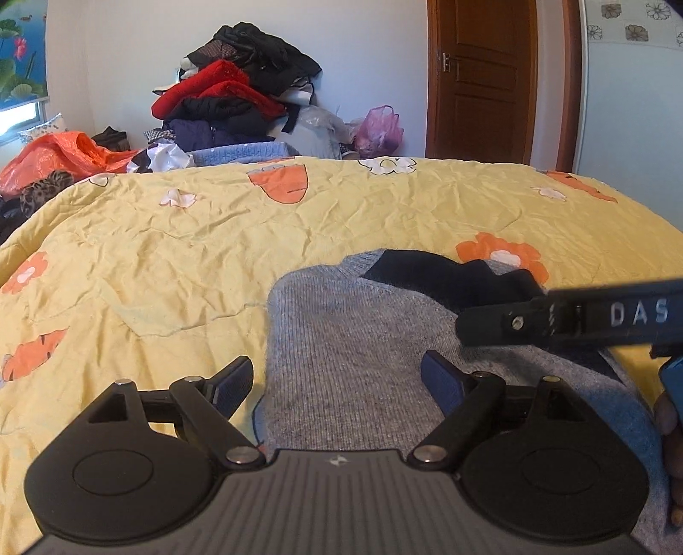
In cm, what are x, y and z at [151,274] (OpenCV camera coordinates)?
(-17.1, -0.8, 26.0)

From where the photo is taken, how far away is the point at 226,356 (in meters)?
0.187

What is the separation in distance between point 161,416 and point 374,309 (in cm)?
12.2

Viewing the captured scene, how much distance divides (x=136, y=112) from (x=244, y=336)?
8.521 ft

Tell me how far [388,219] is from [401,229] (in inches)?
1.06

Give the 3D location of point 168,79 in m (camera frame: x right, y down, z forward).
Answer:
(-1.219, -1.488, 1.731)

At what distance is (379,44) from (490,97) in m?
0.878

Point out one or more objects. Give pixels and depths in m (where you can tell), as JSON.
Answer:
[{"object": "yellow flowered quilt", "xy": [171, 256], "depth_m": 0.287}, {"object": "small grey knit garment", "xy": [342, 342], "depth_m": 0.153}, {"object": "brown door", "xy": [483, 77], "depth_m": 1.741}, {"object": "pink bag", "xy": [380, 130], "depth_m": 1.755}, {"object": "orange bag", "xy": [64, 154]}]

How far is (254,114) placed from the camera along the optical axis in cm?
135.1

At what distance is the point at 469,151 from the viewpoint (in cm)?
205.7

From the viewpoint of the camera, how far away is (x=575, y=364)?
0.121 meters

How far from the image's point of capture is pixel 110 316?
0.692ft

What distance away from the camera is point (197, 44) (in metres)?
1.610

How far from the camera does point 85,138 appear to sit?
1.902ft

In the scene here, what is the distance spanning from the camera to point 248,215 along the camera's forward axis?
362mm

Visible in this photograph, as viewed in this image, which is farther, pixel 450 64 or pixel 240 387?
pixel 450 64

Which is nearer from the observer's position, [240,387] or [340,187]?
[240,387]

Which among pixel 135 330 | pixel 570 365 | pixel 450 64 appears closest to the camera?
pixel 570 365
